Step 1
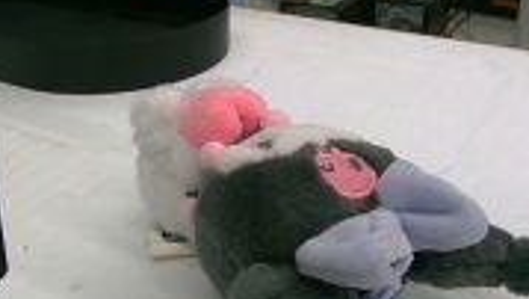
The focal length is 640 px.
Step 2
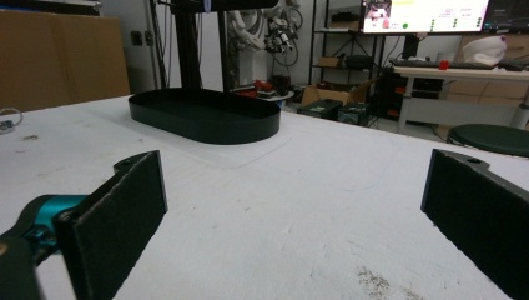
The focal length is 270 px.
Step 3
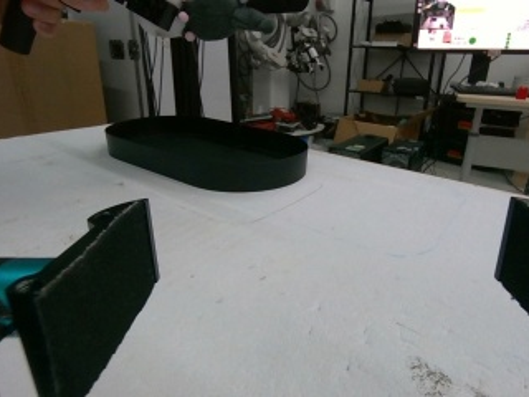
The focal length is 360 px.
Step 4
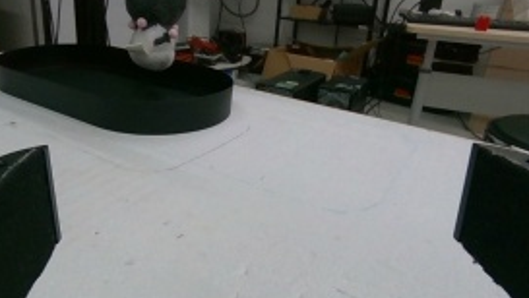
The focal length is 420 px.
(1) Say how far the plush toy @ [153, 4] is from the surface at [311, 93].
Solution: 140.1 centimeters.
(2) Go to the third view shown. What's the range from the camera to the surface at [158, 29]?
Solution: 33.9 centimeters.
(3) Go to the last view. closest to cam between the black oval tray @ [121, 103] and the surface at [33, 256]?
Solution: The surface at [33, 256].
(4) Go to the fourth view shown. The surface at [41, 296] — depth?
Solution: 17.0 centimeters.
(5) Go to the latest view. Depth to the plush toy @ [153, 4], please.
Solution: 41.0 centimeters.
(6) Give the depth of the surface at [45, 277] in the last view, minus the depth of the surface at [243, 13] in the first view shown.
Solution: -31.9 centimeters.
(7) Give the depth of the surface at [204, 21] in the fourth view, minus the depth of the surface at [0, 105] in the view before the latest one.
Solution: 185.0 centimeters.
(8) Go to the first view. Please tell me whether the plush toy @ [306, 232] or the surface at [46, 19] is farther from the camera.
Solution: The surface at [46, 19].
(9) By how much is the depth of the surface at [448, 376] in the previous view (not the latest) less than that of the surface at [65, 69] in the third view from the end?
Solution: 126.3 centimeters.
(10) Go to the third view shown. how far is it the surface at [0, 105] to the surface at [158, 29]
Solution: 144.4 centimeters.
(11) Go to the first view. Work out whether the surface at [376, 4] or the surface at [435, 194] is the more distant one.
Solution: The surface at [376, 4].
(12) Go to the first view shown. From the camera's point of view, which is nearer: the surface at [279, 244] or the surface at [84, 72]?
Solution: The surface at [279, 244].
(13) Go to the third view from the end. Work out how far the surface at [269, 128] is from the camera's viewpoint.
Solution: 38.3 centimeters.
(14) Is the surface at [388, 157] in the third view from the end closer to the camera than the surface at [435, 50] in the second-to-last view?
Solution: Yes.
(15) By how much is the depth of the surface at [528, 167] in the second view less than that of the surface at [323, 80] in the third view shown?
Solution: 299.7 centimeters.
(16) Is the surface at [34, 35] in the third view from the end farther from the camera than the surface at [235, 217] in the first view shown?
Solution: Yes.
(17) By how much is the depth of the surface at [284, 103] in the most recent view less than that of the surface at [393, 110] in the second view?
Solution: 216.5 centimeters.
